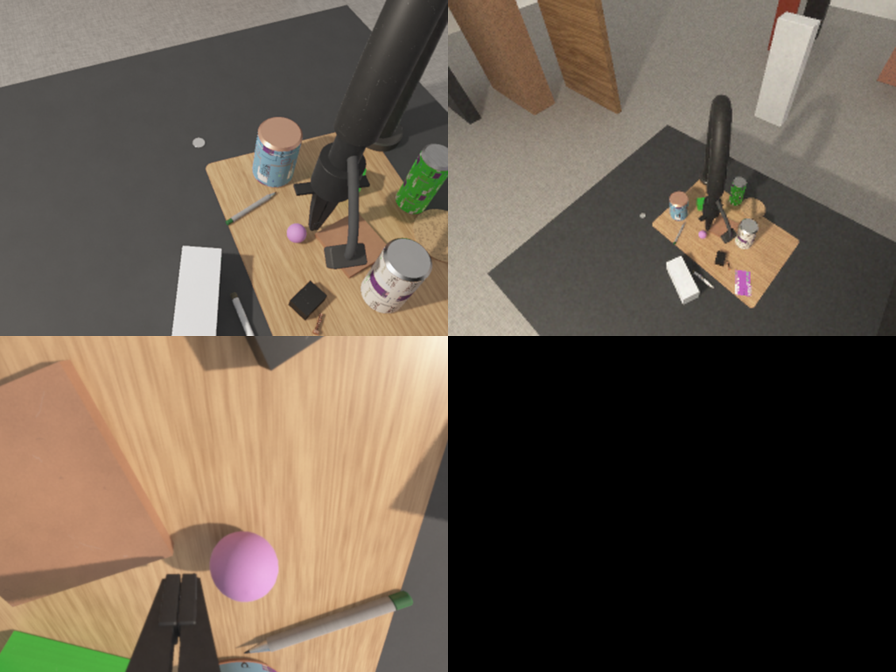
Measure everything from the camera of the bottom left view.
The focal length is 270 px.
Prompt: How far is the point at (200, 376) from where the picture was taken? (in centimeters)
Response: I'd say 10 cm.

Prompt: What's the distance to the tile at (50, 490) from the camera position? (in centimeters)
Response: 11 cm from the camera.

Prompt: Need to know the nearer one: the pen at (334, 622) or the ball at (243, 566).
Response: Closer: the ball

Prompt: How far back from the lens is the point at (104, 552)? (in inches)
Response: The depth is 5 in.

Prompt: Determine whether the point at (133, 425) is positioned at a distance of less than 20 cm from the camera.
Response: yes

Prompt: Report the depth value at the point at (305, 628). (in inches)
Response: Around 7 in.

